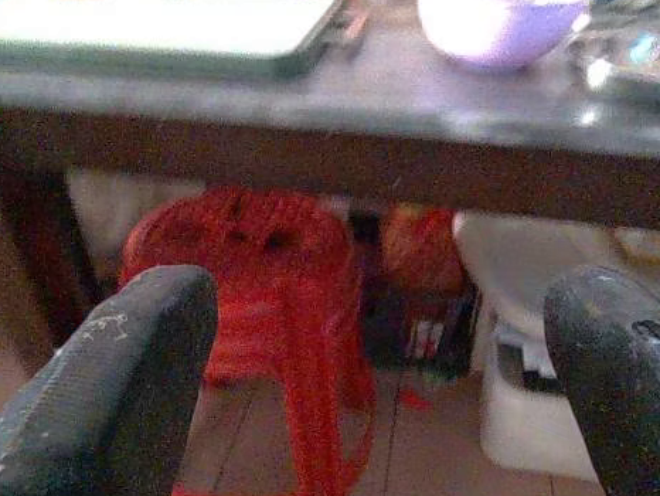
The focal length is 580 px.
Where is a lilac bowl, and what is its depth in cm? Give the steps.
Position in the image: (495, 20)
Endpoints: (421, 20), (574, 20)
Size in pixels = 574 - 421 = 153 px
Actual size: about 12.3 cm
Distance from the camera = focal length * actual size / size in pixels = 580 * 12.3 / 153 = 46.6 cm
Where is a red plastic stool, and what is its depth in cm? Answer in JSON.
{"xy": [278, 254], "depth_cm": 71.2}
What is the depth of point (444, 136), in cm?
41.3
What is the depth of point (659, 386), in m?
0.07
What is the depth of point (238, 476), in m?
0.97
